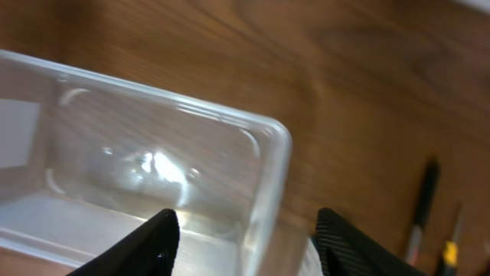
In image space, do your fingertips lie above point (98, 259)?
Yes.
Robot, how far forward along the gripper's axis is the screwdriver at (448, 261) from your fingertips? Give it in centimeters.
14.6 cm or so.
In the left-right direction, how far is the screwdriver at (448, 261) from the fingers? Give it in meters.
Looks like 0.256 m to the right.
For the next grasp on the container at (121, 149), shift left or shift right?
Hmm, left.
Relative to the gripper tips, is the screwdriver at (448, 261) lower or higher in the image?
In the image, the screwdriver at (448, 261) appears lower than the gripper tips.
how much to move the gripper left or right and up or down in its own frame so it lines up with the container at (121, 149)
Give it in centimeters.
Move the gripper 16.5 cm to the left and 8.3 cm down.
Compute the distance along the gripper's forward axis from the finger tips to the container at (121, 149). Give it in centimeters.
That'd be 22.2 cm.
